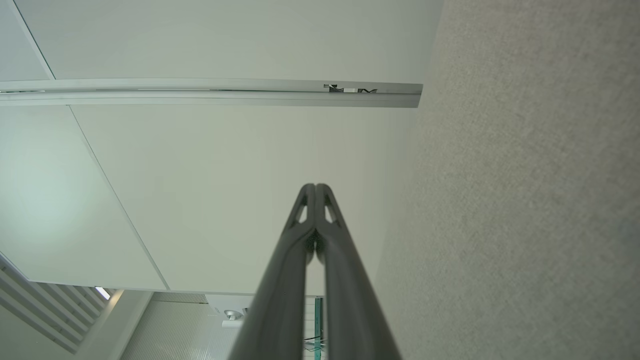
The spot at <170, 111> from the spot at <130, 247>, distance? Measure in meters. 0.811 m.
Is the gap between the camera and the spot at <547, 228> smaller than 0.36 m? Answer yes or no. Yes.
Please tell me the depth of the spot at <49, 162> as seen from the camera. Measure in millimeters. 887 mm.
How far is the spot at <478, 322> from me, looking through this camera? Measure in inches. 8.2 in.
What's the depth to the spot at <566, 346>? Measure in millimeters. 132 mm.
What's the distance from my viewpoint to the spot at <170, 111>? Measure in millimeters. 737 mm.
